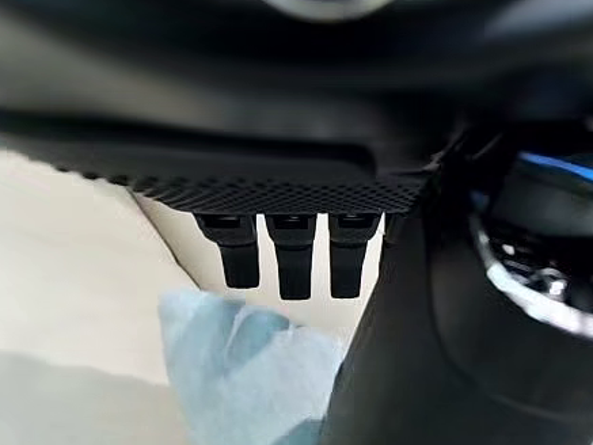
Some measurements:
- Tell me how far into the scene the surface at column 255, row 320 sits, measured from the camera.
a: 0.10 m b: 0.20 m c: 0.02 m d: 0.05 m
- b
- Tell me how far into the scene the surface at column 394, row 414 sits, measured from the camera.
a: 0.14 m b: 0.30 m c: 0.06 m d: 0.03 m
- c
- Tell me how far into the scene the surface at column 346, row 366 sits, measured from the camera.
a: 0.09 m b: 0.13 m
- a
